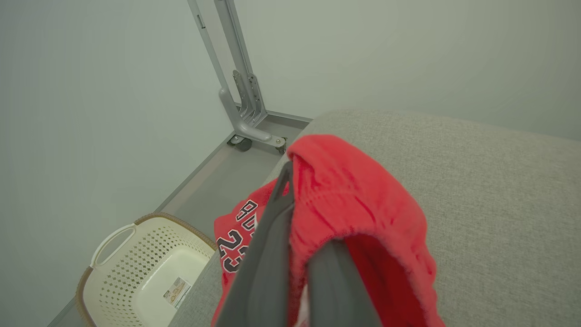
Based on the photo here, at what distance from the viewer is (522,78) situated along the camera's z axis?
1.516 feet

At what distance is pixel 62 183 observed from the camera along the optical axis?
42.3 cm

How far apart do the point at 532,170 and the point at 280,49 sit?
649mm

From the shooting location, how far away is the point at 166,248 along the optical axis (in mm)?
597

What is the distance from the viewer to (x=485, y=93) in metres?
0.516

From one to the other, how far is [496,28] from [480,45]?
3.8cm

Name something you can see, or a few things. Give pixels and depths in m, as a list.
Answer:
- cream perforated plastic basket (131,268): 0.532 m

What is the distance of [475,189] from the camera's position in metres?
0.230

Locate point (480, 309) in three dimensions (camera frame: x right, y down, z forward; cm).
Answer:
(14.3, 11.6, 16.2)

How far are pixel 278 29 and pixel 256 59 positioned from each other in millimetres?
144

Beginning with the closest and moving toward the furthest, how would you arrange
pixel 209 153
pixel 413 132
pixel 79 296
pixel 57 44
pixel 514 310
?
pixel 514 310 → pixel 413 132 → pixel 57 44 → pixel 79 296 → pixel 209 153

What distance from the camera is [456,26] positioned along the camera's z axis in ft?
1.504

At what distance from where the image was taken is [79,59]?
399mm

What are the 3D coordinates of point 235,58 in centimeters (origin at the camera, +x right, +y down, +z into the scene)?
(-19.6, -35.0, 78.9)

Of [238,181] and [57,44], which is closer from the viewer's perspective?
[57,44]

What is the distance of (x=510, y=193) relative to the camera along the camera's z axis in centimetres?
22.0

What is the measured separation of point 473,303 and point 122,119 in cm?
64.9

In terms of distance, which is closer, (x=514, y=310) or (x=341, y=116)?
(x=514, y=310)
